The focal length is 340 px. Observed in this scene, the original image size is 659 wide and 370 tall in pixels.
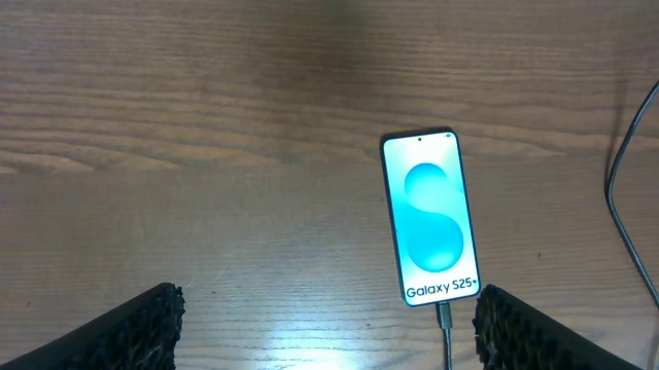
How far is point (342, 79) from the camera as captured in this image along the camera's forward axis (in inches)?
12.51

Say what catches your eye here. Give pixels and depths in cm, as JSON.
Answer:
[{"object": "phone", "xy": [430, 218], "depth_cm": 31.0}]

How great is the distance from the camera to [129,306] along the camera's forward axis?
7.5 cm

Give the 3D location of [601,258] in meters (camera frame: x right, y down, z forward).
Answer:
(0.274, 0.074, 0.336)

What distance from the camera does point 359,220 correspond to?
12.29 inches

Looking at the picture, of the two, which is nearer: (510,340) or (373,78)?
(510,340)

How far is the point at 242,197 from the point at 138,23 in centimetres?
18.5

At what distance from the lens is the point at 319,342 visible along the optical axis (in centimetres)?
30.2

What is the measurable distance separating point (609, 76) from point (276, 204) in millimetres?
371

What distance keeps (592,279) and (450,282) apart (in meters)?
0.155

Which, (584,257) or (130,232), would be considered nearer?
(130,232)

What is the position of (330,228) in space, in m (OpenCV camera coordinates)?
(-0.002, 0.040, 0.309)

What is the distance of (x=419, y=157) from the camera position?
0.312 m

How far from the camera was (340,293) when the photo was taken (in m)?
0.306

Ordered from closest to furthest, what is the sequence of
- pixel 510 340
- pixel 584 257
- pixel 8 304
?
pixel 510 340, pixel 8 304, pixel 584 257

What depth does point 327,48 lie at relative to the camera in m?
0.318

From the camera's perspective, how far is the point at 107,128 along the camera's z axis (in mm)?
292

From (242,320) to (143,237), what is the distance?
11.3 centimetres
